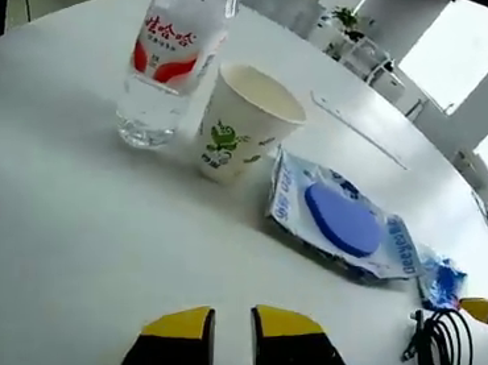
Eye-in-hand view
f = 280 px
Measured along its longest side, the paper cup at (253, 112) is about 9.0 cm.
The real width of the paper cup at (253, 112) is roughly 5.8 cm.
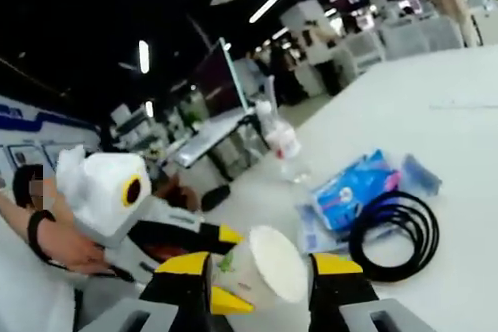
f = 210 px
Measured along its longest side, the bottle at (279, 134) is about 17.7 cm.
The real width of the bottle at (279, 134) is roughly 5.2 cm.
